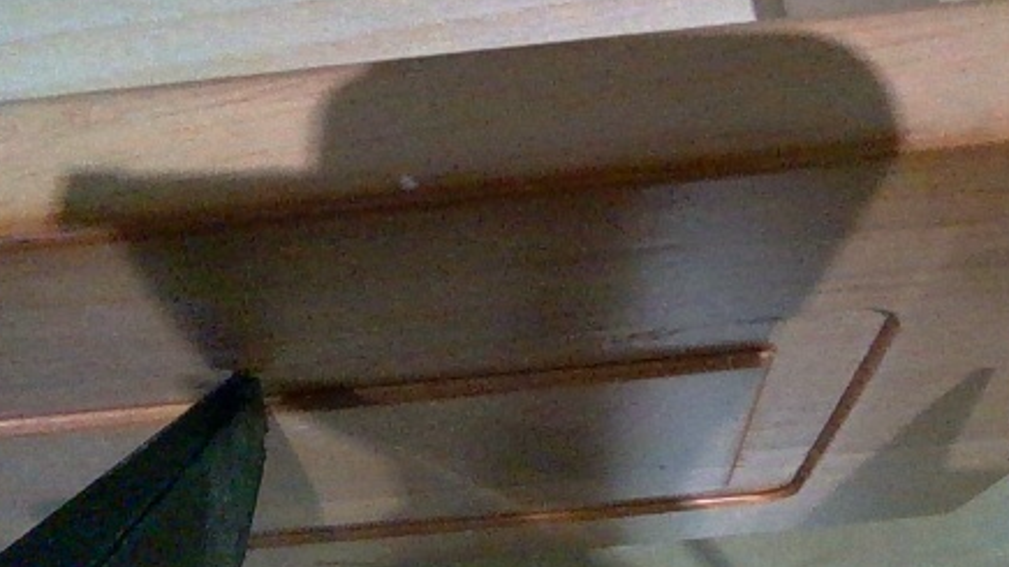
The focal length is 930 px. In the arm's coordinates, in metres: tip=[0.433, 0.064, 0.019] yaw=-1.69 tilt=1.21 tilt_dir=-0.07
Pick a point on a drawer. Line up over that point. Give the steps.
Drawer: at (663, 209)
Where the gripper would land: (630, 409)
Offset right in the image ≈ 0.005 m
Offset up in the image ≈ 0.002 m
Image right, in the arm's axes = (cos(yaw), sin(yaw)) = (cos(-1.69), sin(-1.69)) = (-0.119, -0.993)
Image up, in the arm's axes = (-sin(yaw), cos(yaw)) = (0.993, -0.119)
Move = offset right · image right + offset up · image up = 0.005 · (-0.119, -0.993) + 0.002 · (0.993, -0.119) = (0.001, -0.005) m
Target = tip + move = (0.433, 0.064) + (0.001, -0.005) = (0.434, 0.059) m
Distance to move = √(0.001² + (-0.005)²) = 0.005 m
Already lined up (within 0.02 m)? 0.005 < 0.02, so yes
